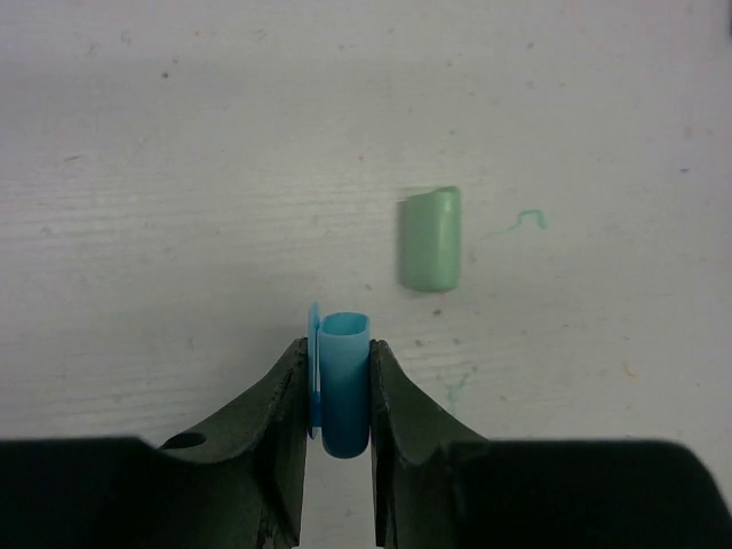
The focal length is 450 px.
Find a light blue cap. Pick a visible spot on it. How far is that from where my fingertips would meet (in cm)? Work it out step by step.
Where the fingertips would meet: pixel (348, 351), depth ≈ 14.8 cm
Light blue cap: pixel (339, 357), depth ≈ 12.0 cm
Ahead = object depth − fingertip depth = 12.0 − 14.8 = -2.8 cm
Right of the fingertips ≈ -0.1 cm
Down from the fingertips ≈ -0.3 cm
Distance = √(ahead² + right² + down²) = √((-2.8)² + (-0.1)² + (-0.3)²) = 2.8 cm
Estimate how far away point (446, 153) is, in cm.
19.7
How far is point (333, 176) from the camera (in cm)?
18.5
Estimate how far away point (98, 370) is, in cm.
16.3
